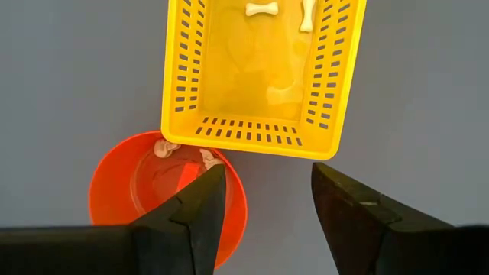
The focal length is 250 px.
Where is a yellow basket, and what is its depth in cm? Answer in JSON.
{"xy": [257, 82], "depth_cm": 20.3}
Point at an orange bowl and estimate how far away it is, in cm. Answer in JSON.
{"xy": [138, 179], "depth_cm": 21.8}
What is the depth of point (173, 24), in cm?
14.7
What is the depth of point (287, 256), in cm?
23.1
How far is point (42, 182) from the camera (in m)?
0.225
